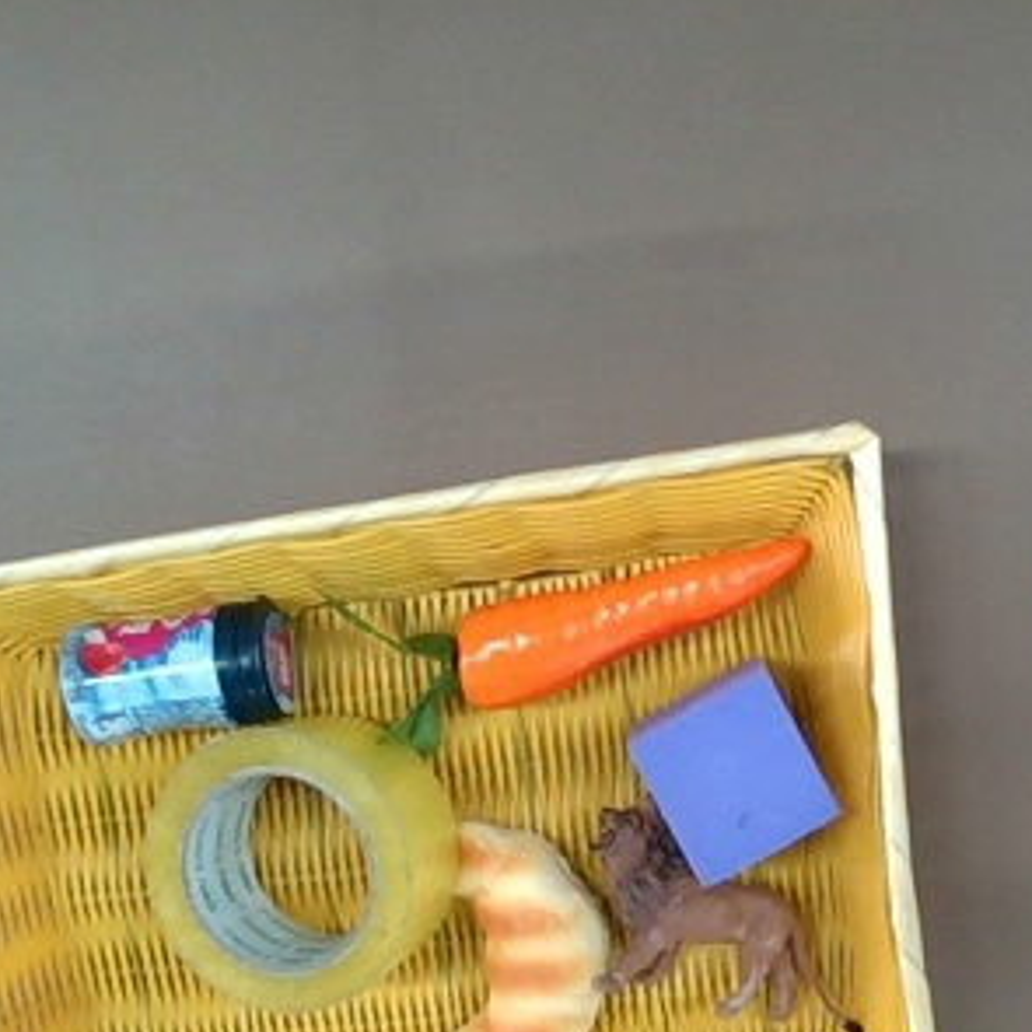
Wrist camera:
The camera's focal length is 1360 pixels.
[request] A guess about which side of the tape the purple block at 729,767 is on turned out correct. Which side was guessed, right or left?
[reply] right
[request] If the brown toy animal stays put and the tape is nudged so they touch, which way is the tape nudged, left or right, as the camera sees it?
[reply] right
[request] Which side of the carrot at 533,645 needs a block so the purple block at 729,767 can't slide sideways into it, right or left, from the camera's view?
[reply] right
